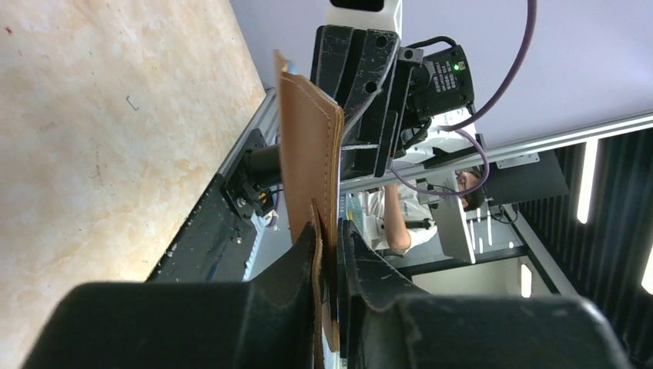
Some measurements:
Now determine: the point at (530, 91) or the point at (100, 210), which is farther from the camera?
Answer: point at (530, 91)
Need depth of the point at (45, 257) from the camera. Use inches. Just the number.
Answer: 8
Give the depth of the point at (75, 188) relative to the camera. Use inches. Just the number.
Answer: 9
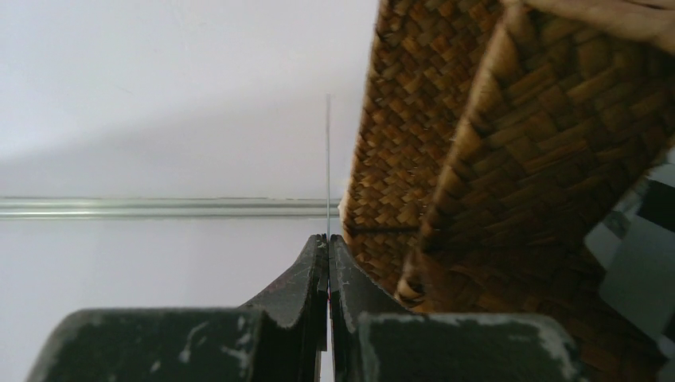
Now determine: the point at (336, 179) or the point at (317, 105), which is farther from the camera?
Answer: point at (336, 179)
Need depth of the point at (378, 122) from the camera. Use inches. Just the number.
Answer: 9
Give the depth of the point at (532, 294) relative to the camera. Use inches. Just the number.
Answer: 5
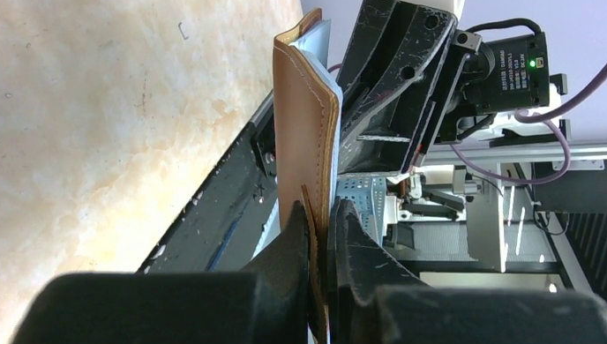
Now determine: the point at (514, 17) or the point at (182, 160), which is farther from the camera?
Answer: point at (514, 17)
Need depth of the point at (534, 240) from the camera. Use inches. Just the number.
Answer: 181
Give the depth of the point at (341, 173) relative to the camera. Use inches. Just the number.
Answer: 8
